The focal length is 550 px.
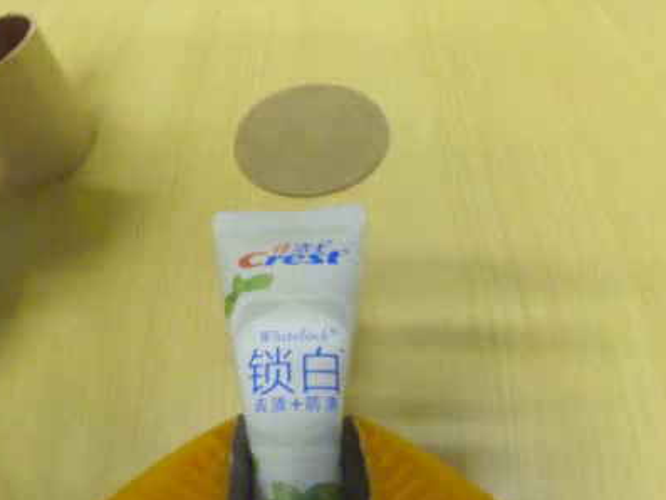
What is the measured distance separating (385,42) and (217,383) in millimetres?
260

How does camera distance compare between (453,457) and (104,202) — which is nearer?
(453,457)

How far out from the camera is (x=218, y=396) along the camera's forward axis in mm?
214

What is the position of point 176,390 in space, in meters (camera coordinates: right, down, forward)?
(-0.065, 0.069, 0.216)

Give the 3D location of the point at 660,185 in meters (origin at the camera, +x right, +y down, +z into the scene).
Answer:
(0.179, -0.034, 0.253)

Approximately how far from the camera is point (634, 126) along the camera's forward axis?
0.905 feet

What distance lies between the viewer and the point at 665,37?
0.322 m

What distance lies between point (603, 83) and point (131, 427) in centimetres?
34.1

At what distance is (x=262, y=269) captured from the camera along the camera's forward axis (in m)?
0.149

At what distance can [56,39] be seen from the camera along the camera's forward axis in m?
0.374

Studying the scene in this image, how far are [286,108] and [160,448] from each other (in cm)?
21.7

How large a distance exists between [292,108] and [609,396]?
0.785 feet

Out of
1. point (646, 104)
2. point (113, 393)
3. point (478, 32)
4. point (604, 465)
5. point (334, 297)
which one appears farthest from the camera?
point (478, 32)

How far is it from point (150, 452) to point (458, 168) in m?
0.212

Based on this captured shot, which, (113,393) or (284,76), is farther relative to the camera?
(284,76)

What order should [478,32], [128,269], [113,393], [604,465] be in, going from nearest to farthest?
[604,465]
[113,393]
[128,269]
[478,32]

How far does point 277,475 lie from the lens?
123mm

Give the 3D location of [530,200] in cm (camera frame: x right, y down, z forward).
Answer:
(9.9, -2.6, 25.5)

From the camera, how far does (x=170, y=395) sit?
0.216 meters

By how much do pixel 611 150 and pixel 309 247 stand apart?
0.208 meters

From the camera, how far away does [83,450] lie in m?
0.201

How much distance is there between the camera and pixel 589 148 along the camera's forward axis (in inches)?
10.63

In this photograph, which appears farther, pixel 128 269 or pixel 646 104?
pixel 646 104
